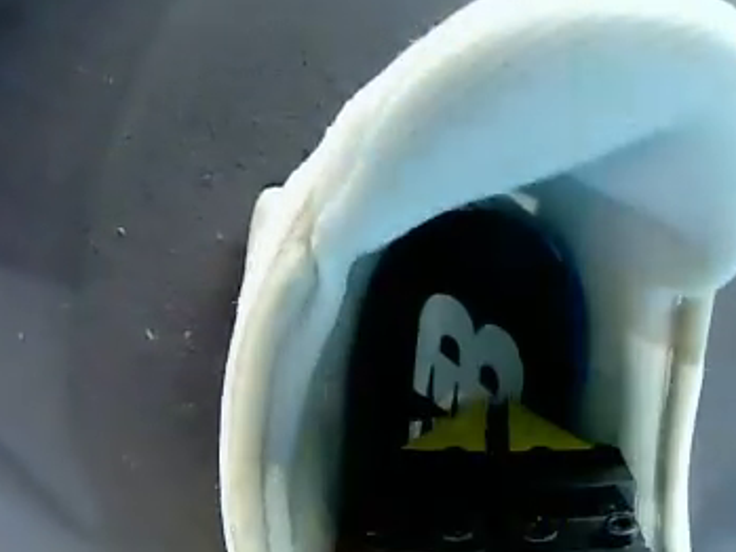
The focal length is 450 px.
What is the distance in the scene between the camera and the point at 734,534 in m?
0.15

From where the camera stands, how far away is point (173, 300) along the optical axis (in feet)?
0.45

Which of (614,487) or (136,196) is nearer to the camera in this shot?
(614,487)

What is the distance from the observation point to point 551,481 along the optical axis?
0.07 m

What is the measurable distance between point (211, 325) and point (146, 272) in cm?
2.9

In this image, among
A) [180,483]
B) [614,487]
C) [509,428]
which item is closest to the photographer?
[614,487]

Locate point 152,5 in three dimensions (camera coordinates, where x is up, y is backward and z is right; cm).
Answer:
(9.9, -13.8, -9.4)

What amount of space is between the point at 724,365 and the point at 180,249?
226 mm

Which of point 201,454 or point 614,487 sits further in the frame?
point 201,454

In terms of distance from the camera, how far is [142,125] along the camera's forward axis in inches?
5.40

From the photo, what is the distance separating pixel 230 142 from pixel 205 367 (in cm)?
7.2

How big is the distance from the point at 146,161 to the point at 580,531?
0.16 m

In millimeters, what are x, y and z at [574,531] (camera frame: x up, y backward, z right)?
(-43, -58, 30)

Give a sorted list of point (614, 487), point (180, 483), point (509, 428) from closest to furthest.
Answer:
point (614, 487)
point (509, 428)
point (180, 483)

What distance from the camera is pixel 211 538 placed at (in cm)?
13.5

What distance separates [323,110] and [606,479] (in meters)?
0.13

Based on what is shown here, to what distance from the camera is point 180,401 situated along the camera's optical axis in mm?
136

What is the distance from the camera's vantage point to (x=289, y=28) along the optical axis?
0.14 metres

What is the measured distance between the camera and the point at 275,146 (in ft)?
0.46

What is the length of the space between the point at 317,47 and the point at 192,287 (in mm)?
91

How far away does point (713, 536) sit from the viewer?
14.8cm

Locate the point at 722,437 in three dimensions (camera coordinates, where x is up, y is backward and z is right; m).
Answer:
(-0.083, -0.149, 0.158)

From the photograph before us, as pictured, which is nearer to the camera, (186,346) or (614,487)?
(614,487)
